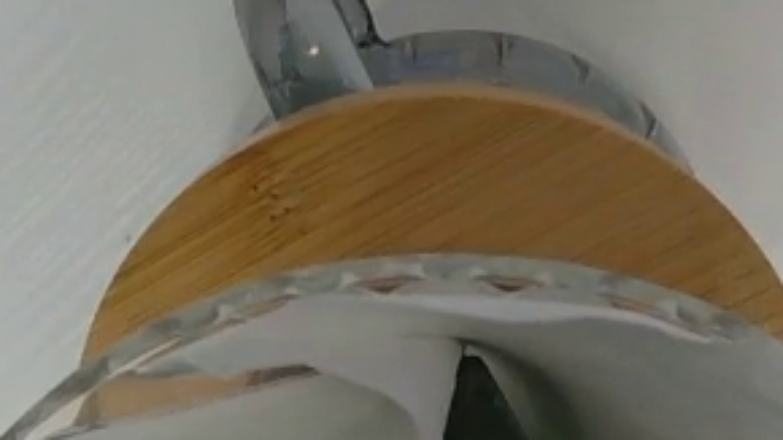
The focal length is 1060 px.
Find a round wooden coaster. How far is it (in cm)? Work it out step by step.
Pixel: (400, 168)
Endpoints: (154, 220), (732, 216)
Size in pixels = sqrt((732 - 154)**2 + (220 - 216)**2) = 578 px
Real size ~ 7.4 cm
Distance = focal length * real size / size in pixels = 1060 * 7.4 / 578 = 13.6 cm
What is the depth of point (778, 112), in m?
0.238
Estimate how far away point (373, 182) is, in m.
0.133
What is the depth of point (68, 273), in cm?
24.2
